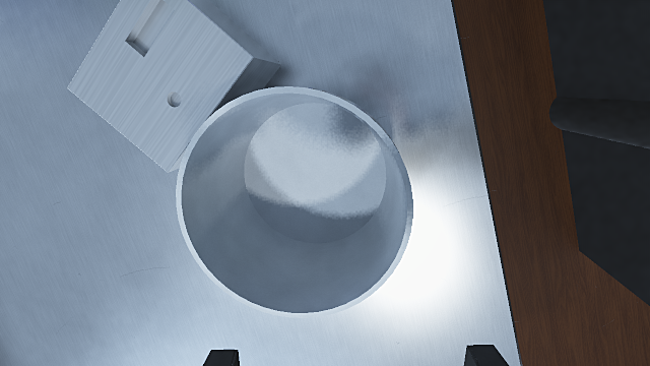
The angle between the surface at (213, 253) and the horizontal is 89°.
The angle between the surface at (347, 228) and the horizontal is 1°.
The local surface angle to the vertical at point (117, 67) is 90°.
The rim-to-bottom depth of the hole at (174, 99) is 0.4 cm.
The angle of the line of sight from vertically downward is 15°.
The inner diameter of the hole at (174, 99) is 0.8 cm.
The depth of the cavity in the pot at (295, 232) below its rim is 8.0 cm.
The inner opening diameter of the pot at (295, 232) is 11.6 cm.
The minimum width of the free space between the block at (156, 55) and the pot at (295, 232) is 0.6 cm.
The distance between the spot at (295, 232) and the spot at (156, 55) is 14.7 cm.
